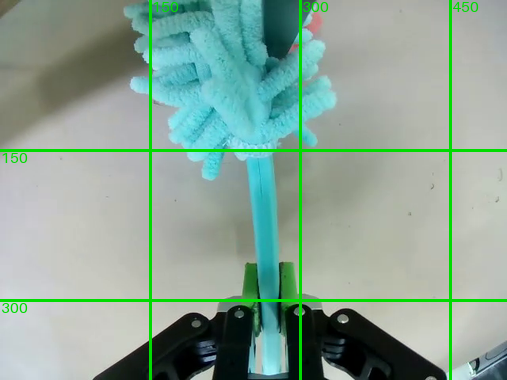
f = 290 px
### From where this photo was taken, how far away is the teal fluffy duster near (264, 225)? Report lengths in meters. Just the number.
0.118

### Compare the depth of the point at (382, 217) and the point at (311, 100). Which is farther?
point at (382, 217)

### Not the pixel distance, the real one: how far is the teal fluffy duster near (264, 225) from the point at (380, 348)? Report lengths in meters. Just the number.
0.066

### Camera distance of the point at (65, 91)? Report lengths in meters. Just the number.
0.172

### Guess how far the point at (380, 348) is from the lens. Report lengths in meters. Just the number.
0.079

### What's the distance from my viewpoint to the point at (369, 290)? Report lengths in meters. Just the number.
0.191

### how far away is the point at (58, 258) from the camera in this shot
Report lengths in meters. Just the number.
0.224

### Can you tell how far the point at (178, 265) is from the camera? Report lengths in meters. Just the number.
0.204

